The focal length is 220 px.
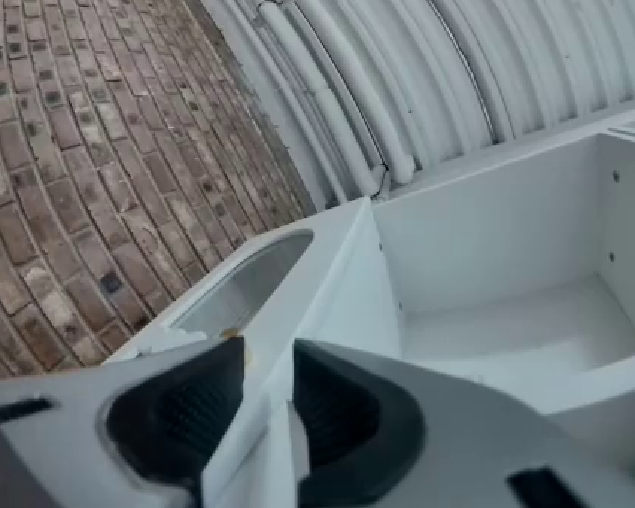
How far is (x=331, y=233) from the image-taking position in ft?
0.97

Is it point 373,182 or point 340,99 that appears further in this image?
point 340,99

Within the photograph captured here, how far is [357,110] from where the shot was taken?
1.10 meters

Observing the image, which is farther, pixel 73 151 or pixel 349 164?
pixel 349 164

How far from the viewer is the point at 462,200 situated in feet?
1.07

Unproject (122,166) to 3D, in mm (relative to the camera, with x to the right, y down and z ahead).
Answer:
(-437, -196, 370)

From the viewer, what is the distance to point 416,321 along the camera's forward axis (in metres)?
0.44

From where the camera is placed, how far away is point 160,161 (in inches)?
17.92

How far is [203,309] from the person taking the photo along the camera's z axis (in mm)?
334

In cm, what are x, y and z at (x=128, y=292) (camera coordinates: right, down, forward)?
(-37.8, 9.0, 36.1)

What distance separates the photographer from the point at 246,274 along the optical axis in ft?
1.37

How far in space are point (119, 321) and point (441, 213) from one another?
0.62 meters

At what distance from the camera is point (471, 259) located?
36.5 centimetres

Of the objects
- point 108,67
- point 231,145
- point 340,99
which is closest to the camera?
point 108,67

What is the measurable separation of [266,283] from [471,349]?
0.39m

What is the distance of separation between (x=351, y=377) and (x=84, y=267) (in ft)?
1.62

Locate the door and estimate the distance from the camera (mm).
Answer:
(336, 285), 201 mm

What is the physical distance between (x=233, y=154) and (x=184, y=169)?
0.22m
